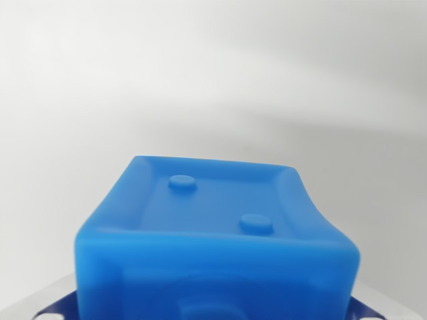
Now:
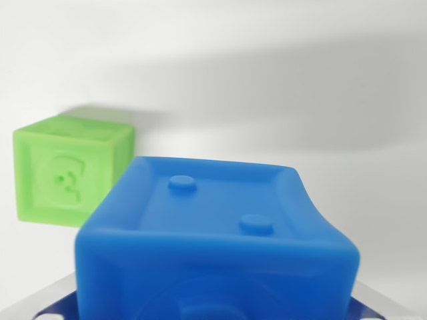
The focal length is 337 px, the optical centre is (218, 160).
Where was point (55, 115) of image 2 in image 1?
out of view
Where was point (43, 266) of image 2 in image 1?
out of view
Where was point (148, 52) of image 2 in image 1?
out of view
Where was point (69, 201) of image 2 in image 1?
out of view
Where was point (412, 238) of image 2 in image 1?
[69, 251]
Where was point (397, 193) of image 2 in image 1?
[58, 194]
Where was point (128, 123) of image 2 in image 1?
out of view
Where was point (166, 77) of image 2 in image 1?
out of view
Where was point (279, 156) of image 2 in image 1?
out of view
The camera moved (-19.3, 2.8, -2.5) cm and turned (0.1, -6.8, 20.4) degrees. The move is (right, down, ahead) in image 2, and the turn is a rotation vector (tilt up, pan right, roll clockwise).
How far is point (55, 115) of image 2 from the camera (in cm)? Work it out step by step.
Same point in image 1: out of view, so can't triangulate
Depth by eye ≈ 23.7 cm
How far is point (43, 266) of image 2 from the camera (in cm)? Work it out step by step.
Same point in image 1: out of view, so can't triangulate
Depth by eye ≈ 27.1 cm
